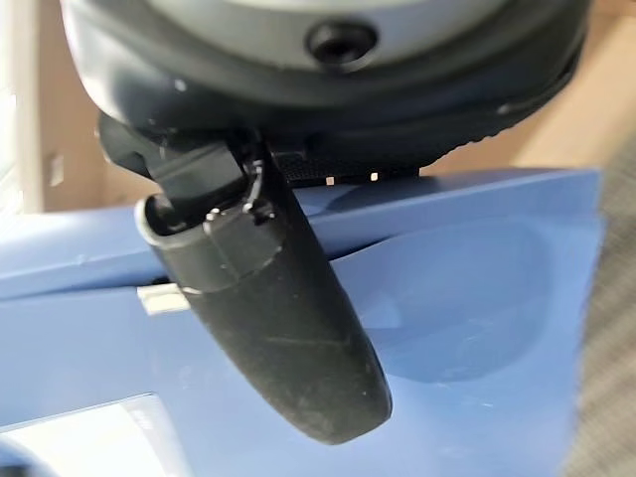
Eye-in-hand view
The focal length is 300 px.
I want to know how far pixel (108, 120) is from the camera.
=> 5.8 centimetres
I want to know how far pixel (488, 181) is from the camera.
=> 8.5 centimetres
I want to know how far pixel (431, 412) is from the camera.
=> 13.7 centimetres
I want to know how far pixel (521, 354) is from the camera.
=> 12.8 centimetres
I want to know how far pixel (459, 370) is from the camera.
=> 12.7 centimetres
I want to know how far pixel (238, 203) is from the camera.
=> 5.4 centimetres
